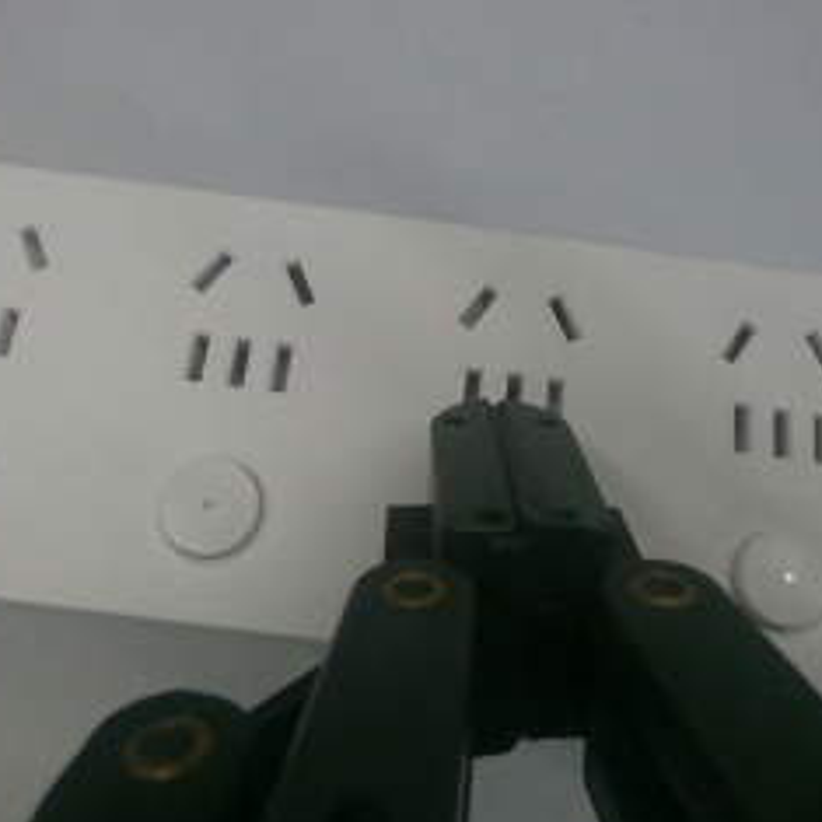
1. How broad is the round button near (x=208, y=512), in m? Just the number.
0.014
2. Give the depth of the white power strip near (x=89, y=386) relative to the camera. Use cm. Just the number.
11.2
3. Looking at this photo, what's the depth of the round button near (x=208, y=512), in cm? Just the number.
10.6
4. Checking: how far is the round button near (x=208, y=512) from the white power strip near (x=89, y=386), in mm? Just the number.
27
